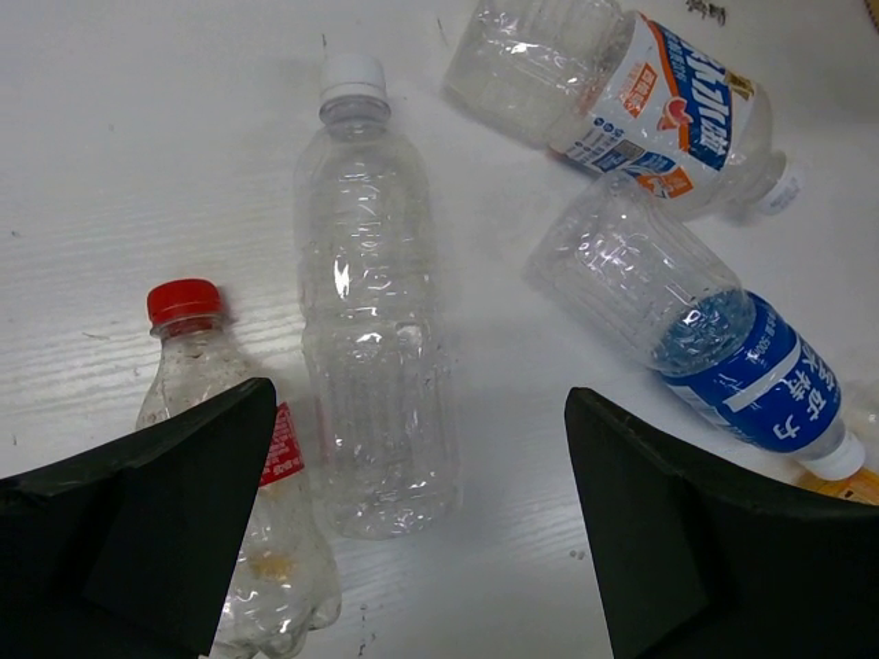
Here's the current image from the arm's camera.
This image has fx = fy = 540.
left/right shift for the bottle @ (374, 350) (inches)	1.0 to the left
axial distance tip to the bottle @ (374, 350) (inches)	2.9
